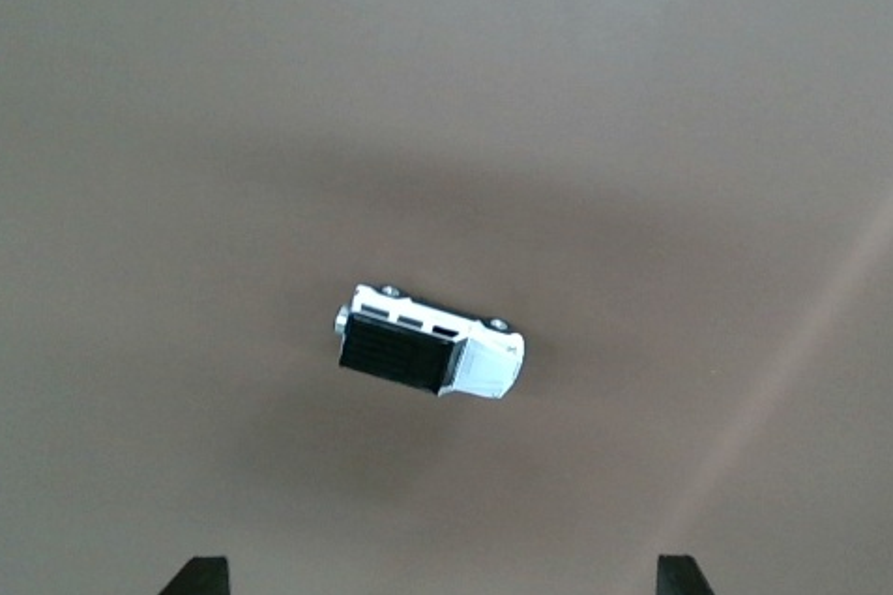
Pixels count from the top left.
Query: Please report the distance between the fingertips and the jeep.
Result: roughly 327 millimetres
